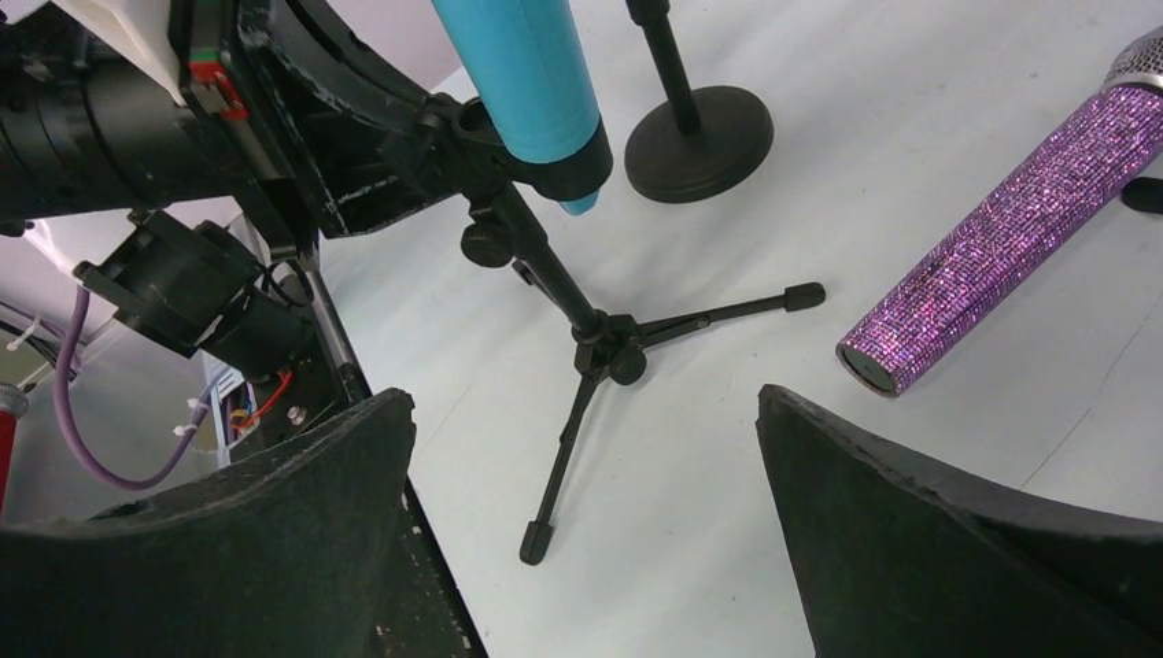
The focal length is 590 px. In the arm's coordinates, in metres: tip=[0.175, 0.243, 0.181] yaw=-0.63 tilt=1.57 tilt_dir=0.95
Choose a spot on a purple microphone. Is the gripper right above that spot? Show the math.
Purple microphone: pixel (1100, 150)
Spot straight below the gripper: (735, 580)
Offset right in the image ≈ 0.203 m
Offset up in the image ≈ 0.156 m
Image right, in the arm's axes = (cos(yaw), sin(yaw)) = (cos(-0.63), sin(-0.63)) = (0.808, -0.589)
Image up, in the arm's axes = (-sin(yaw), cos(yaw)) = (0.589, 0.808)
Move = offset right × image right + offset up × image up = 0.203 × (0.808, -0.589) + 0.156 × (0.589, 0.808) = (0.256, 0.006) m
Target = tip + move = (0.175, 0.243) + (0.256, 0.006) = (0.431, 0.249) m
Length of the move = √(0.256² + 0.006²) = 0.256 m
Lined up (within 0.02 m)? 0.256 ≥ 0.02, so no
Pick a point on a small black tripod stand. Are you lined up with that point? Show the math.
Small black tripod stand: pixel (506, 239)
Spot straight below the gripper: (735, 580)
Offset right in the image ≈ -0.047 m
Offset up in the image ≈ 0.103 m
Image right, in the arm's axes = (cos(yaw), sin(yaw)) = (cos(-0.63), sin(-0.63)) = (0.808, -0.589)
Image up, in the arm's axes = (-sin(yaw), cos(yaw)) = (0.589, 0.808)
Move = offset right × image right + offset up × image up = -0.047 × (0.808, -0.589) + 0.103 × (0.589, 0.808) = (0.023, 0.111) m
Target = tip + move = (0.175, 0.243) + (0.023, 0.111) = (0.198, 0.354) m
Length of the move = √(0.023² + 0.111²) = 0.113 m
Lined up (within 0.02 m)? 0.113 ≥ 0.02, so no
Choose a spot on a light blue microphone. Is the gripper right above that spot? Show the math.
Light blue microphone: pixel (514, 34)
Spot straight below the gripper: (735, 580)
Offset right in the image ≈ 0.006 m (as if seen from straight overhead; perspective puts the point's pixel left of the landing spot)
Offset up in the image ≈ 0.073 m
Image right, in the arm's axes = (cos(yaw), sin(yaw)) = (cos(-0.63), sin(-0.63)) = (0.808, -0.589)
Image up, in the arm's axes = (-sin(yaw), cos(yaw)) = (0.589, 0.808)
Move = offset right × image right + offset up × image up = 0.006 × (0.808, -0.589) + 0.073 × (0.589, 0.808) = (0.048, 0.055) m
Target = tip + move = (0.175, 0.243) + (0.048, 0.055) = (0.223, 0.298) m
Length of the move = √(0.048² + 0.055²) = 0.073 m
Lined up (within 0.02 m)? 0.073 ≥ 0.02, so no
